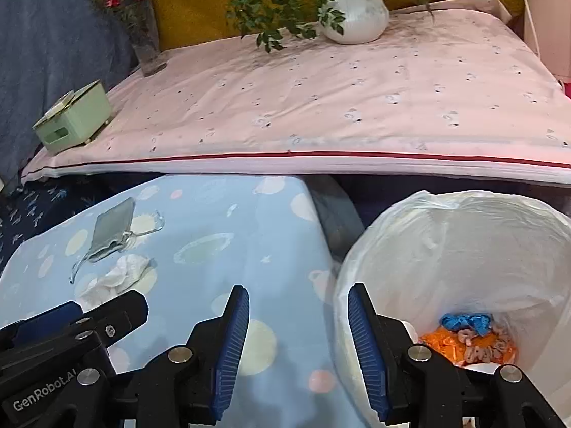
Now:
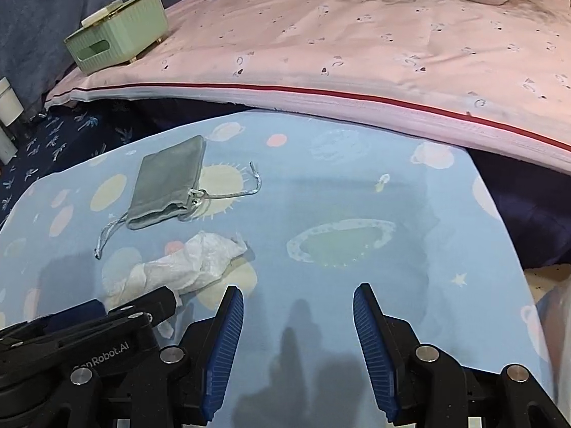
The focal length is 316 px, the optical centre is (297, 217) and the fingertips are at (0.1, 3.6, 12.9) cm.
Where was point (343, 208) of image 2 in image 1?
[207, 229]
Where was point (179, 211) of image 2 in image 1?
[118, 246]
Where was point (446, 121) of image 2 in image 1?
[275, 160]
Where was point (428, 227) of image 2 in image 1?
[251, 232]
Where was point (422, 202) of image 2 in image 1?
[252, 217]
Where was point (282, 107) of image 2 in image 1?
[181, 170]
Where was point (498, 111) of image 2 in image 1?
[309, 143]
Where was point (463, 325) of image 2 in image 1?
[266, 287]
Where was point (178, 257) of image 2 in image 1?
[115, 271]
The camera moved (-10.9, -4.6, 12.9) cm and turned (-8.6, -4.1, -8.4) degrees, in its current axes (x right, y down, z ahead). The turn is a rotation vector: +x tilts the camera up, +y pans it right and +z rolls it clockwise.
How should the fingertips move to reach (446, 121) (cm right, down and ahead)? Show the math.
Match in image 1: (275, 160)
Lens distortion: too large to triangulate
Estimated depth ≈ 23.3 cm
Right of the camera ≈ 12.4 cm
Down from the camera ≈ -8.0 cm
From the fingertips = (right, down, depth) − fingertips = (12.4, -8.0, 23.3) − (0.1, 3.6, 12.9) = (12.3, -11.6, 10.4) cm
Would closing now pinch that exact spot? no
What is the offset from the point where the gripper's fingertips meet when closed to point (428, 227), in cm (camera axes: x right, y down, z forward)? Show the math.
Match in image 1: (251, 232)
Lens distortion: small
With the camera's turn undone = (251, 232) rotated by (8.6, 4.1, 8.4) degrees = (275, 179)
Shift in x = 275 − 428 = -153 px
Pixels from centre = 275 − 297 = -22 px
Depth = (focal length × move right − pixels from centre × move ahead) ÷ shift = (316 × (-10.9) − (-22) × 12.9) ÷ (-153) = (-3444.4 − (-283.8)) ÷ (-153) = -3160.6 ÷ (-153) = 20.7 cm
Right of the camera ≈ 9.1 cm
Down from the camera ≈ 0.7 cm
From the fingertips = (right, down, depth) − fingertips = (9.1, 0.7, 20.7) − (0.1, 3.6, 12.9) = (9.0, -2.9, 7.8) cm
Would closing now pinch that exact spot? no
